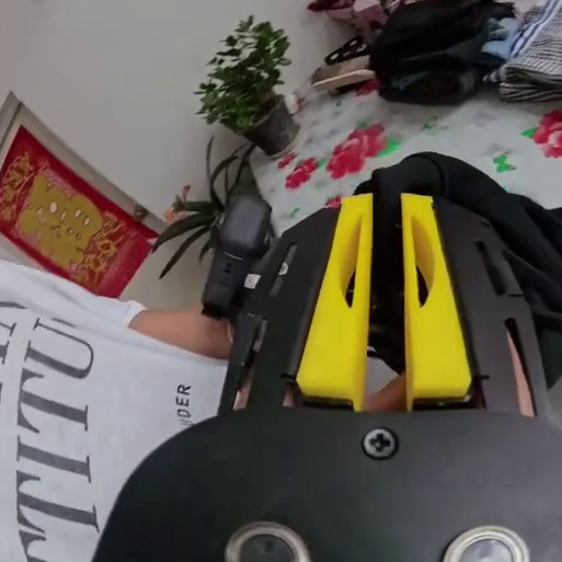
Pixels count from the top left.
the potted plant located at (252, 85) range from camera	936 mm.
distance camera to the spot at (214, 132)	1368 mm.
